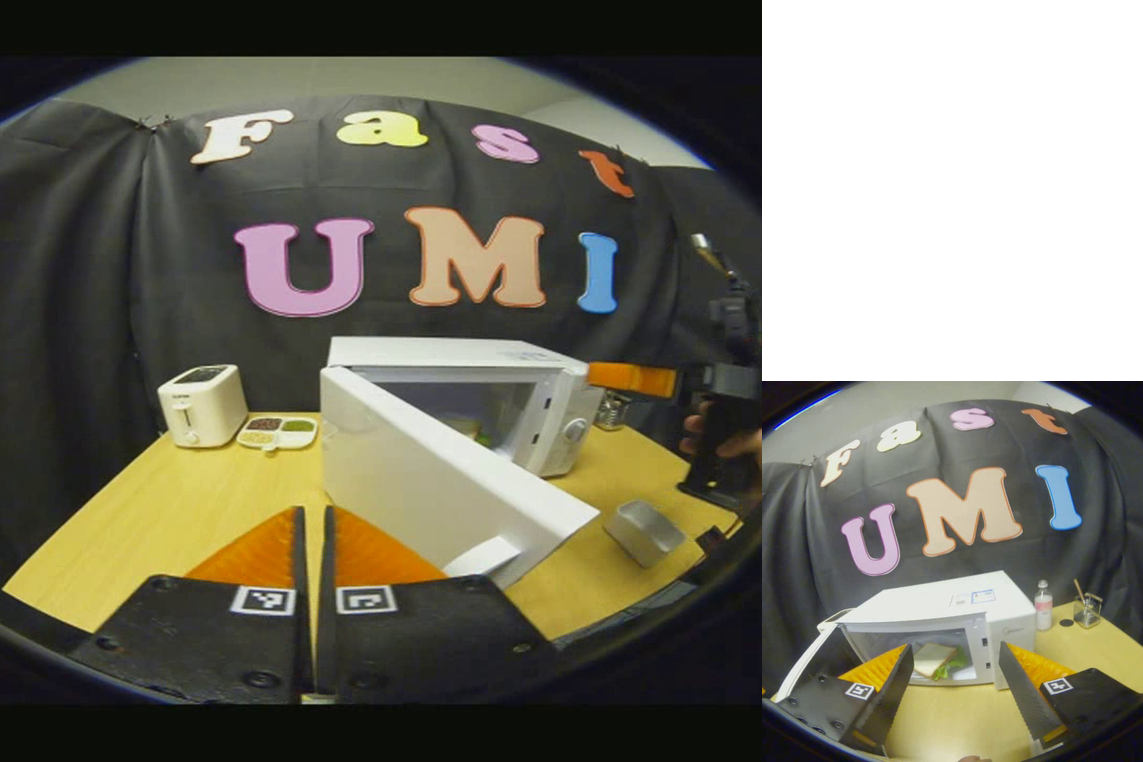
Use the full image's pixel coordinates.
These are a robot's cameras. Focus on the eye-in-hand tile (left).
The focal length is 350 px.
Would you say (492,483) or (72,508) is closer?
(492,483)

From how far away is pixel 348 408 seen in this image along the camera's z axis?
0.32m

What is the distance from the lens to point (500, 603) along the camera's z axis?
6.7cm

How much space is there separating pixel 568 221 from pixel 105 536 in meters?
1.19

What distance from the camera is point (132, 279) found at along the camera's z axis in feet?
2.01

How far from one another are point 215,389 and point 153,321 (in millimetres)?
311

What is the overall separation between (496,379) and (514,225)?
503mm

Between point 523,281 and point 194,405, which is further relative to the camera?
point 523,281

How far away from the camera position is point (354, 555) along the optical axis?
10.1cm

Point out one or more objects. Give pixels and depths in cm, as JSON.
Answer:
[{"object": "wooden table", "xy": [169, 508], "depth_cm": 38.7}, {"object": "microwave oven", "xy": [479, 398], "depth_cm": 62.3}]

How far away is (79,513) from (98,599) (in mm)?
206

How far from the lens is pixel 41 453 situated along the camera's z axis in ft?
1.33

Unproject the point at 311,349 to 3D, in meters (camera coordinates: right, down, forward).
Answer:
(-0.158, -0.081, 0.751)

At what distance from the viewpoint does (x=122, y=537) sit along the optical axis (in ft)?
0.98

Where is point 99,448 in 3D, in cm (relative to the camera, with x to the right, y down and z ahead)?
(-64.1, 17.9, 56.4)

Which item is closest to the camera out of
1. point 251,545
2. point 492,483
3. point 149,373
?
point 251,545

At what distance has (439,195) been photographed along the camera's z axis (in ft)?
2.12

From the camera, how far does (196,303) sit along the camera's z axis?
0.67 metres
